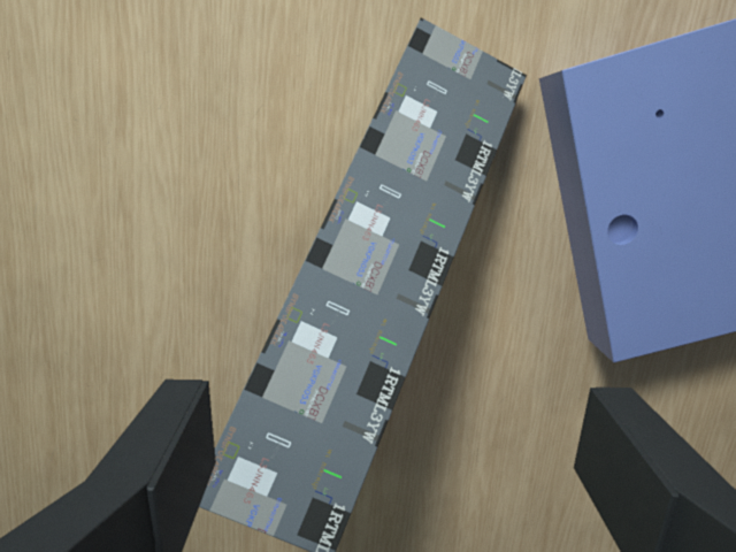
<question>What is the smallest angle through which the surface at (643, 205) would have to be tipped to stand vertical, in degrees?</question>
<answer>90 degrees</answer>
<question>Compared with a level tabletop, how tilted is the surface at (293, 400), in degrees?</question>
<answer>27 degrees</answer>
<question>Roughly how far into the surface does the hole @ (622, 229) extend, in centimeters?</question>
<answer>0.5 cm</answer>
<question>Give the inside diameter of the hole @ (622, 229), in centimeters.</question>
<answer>1.6 cm</answer>
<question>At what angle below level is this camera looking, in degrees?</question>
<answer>75 degrees</answer>
